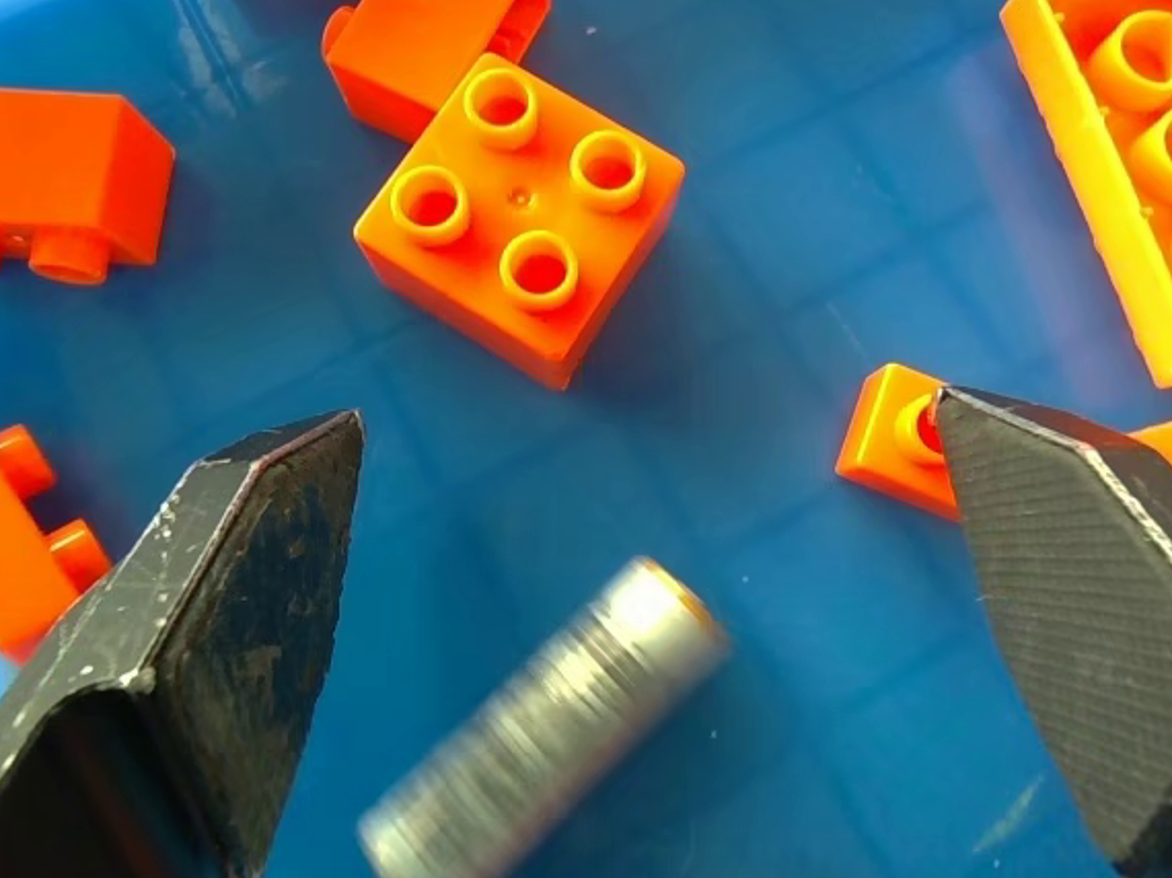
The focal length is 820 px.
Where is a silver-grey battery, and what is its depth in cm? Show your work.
Position in the image: (547, 728)
Opposite edges: (495, 693), (587, 789)
Apparent size = sqrt((587 - 495)^2 + (789 - 693)^2) = 133 px
Real size: about 1.6 cm
Distance from the camera = focal length * real size / apparent size = 820 * 1.6 / 133 = 9.9 cm
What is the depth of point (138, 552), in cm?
6.5
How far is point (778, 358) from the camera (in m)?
0.118
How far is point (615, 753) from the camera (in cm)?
10.2
